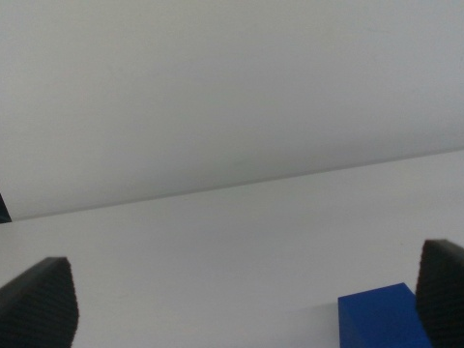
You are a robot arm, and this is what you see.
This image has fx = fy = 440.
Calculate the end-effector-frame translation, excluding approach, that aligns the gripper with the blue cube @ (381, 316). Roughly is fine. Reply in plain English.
Needs 0.09 meters to the right and 0.12 meters down to point at the blue cube @ (381, 316).
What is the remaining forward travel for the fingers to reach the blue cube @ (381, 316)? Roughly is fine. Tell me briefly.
I'd say 0.12 meters.
